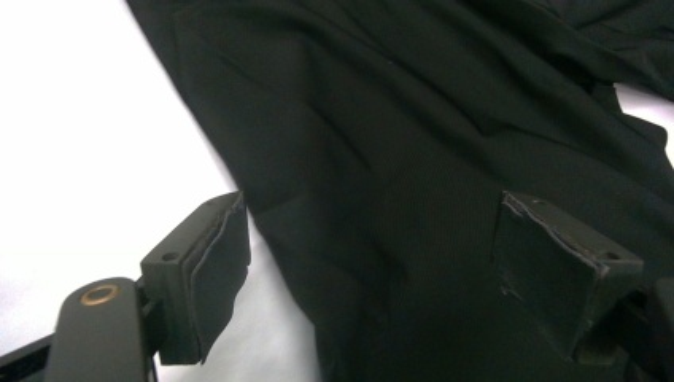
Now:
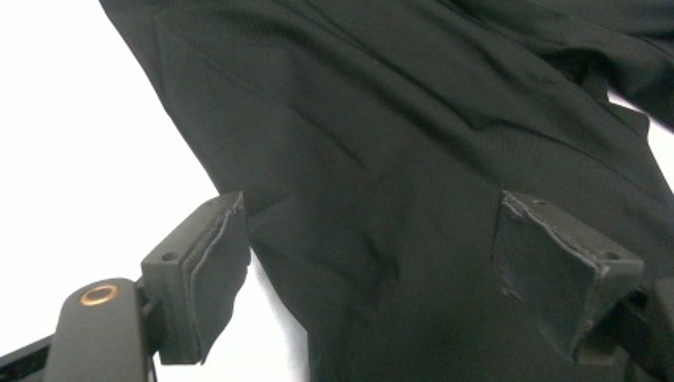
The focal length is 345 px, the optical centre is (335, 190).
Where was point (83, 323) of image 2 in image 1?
on the gripper
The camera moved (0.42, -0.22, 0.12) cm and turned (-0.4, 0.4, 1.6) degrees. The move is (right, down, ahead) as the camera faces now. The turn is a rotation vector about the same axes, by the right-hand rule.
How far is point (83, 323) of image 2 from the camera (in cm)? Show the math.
Same point in image 1: it moves with the camera, so can't triangulate
Depth by eye ≈ 5.4 cm
